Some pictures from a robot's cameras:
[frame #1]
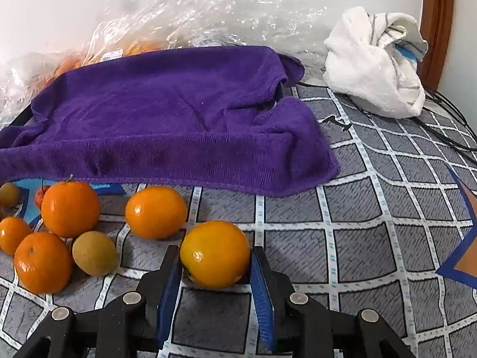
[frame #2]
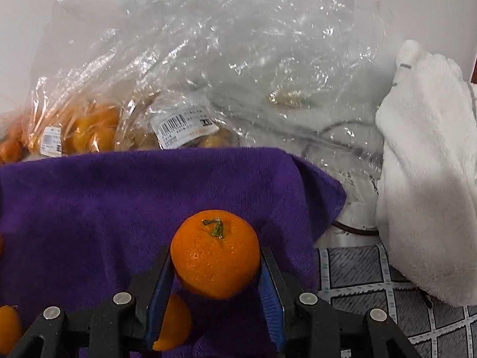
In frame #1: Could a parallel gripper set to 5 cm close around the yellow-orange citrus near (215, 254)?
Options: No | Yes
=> Yes
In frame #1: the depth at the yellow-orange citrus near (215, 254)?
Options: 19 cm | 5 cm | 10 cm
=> 10 cm
